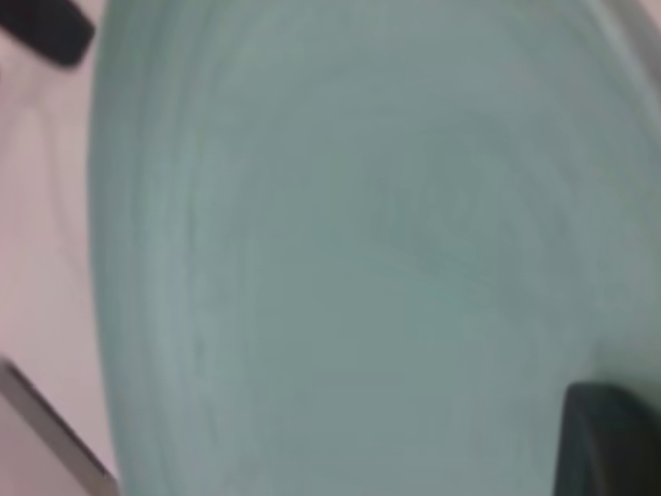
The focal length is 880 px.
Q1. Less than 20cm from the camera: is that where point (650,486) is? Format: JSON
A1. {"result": true}

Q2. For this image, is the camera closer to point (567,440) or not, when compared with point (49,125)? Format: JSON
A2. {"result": true}

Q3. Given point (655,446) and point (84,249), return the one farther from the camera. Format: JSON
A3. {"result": "point (84,249)"}

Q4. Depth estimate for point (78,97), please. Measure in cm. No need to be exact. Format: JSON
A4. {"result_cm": 49}

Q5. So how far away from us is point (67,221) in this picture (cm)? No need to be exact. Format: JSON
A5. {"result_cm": 47}

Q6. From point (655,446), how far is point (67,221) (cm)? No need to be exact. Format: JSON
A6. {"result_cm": 41}

